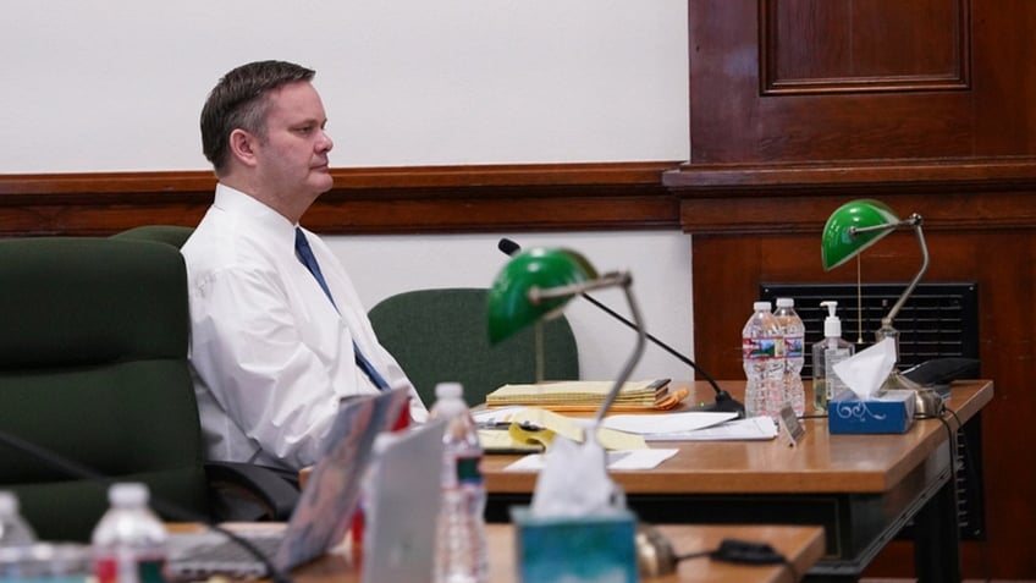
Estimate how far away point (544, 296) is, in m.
2.886
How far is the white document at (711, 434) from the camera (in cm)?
493.6
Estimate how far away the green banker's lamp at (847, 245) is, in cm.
561.0
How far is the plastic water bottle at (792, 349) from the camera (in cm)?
592.5
